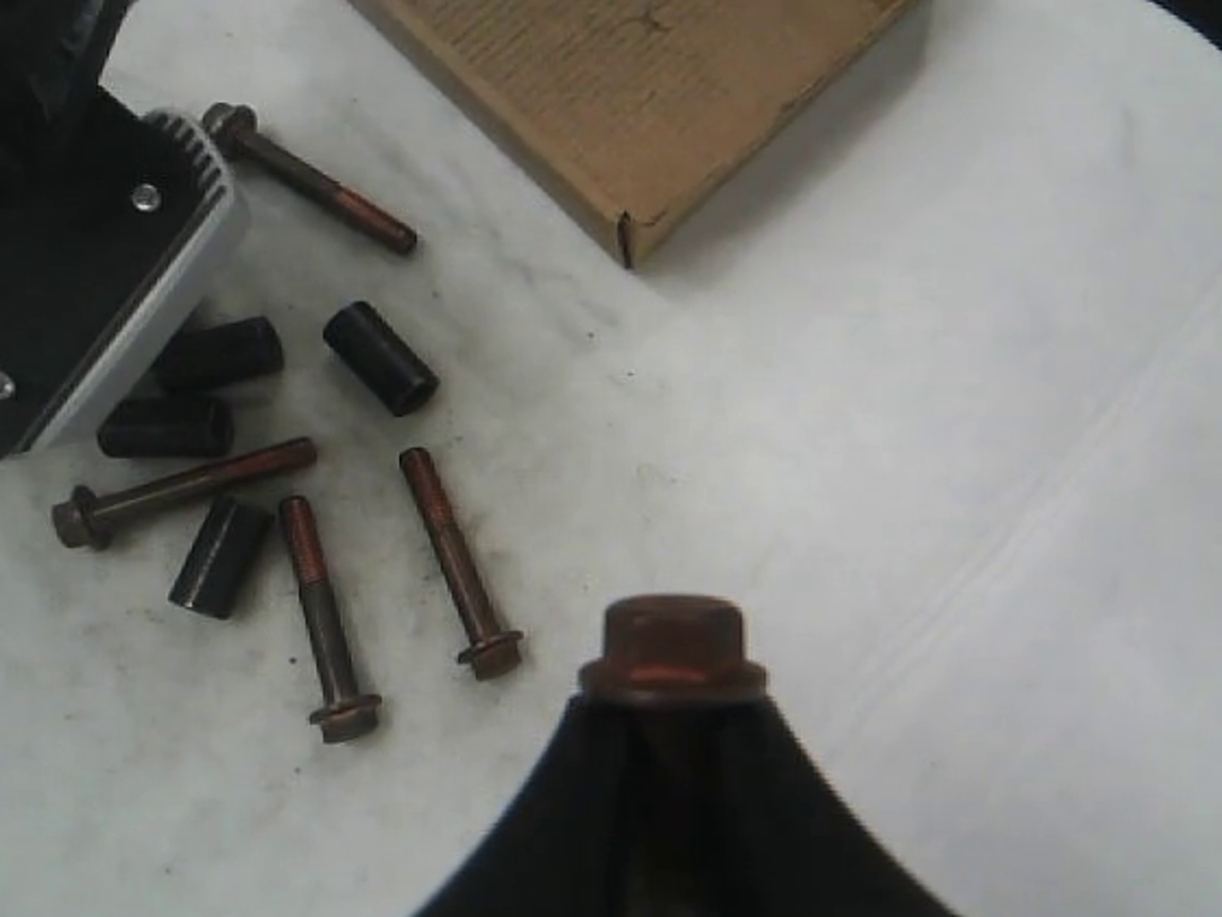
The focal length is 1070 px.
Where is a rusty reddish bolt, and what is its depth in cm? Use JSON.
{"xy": [350, 717], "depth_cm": 30.9}
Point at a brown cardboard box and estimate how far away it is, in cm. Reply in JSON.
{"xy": [631, 101], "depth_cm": 35.9}
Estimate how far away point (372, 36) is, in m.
0.36
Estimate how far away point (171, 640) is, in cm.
32.5
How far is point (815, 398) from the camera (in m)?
0.34
